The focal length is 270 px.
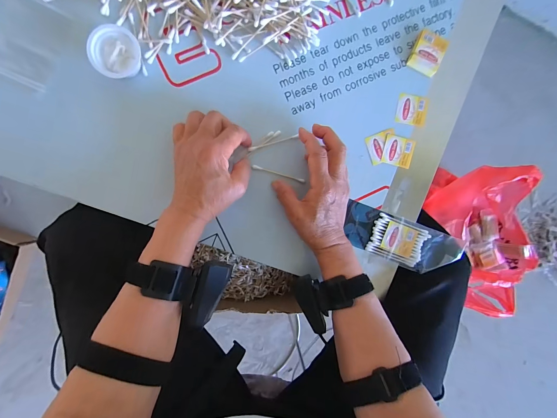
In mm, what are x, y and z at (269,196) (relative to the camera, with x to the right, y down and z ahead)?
(-12, -17, 363)

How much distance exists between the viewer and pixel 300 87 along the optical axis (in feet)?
1.143

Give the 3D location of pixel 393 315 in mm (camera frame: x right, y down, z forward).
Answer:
(164, 152, 379)

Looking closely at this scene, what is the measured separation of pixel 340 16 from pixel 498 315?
79.5 centimetres

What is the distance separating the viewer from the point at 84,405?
0.215 meters

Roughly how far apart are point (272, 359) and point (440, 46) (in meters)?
0.887

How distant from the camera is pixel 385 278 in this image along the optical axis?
385 millimetres

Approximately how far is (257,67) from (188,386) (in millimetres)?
394

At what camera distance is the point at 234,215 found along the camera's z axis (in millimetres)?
357

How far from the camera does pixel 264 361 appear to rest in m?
0.844

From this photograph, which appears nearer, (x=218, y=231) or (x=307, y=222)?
(x=307, y=222)

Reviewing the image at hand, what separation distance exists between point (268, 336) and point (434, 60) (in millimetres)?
811

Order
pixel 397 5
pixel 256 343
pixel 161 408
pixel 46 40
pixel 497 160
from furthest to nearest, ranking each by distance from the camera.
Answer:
pixel 497 160 → pixel 256 343 → pixel 397 5 → pixel 46 40 → pixel 161 408

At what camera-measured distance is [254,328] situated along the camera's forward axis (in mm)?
836

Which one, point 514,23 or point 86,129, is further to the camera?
point 514,23

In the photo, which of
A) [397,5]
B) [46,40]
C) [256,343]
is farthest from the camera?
[256,343]

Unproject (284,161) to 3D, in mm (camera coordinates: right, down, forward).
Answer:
(9, -68, 382)

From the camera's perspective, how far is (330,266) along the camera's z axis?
316 mm

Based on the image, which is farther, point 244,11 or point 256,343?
point 256,343

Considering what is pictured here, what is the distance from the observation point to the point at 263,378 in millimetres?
421

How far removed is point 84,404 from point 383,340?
0.896 ft

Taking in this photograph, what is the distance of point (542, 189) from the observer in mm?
953

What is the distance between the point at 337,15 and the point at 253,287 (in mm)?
626
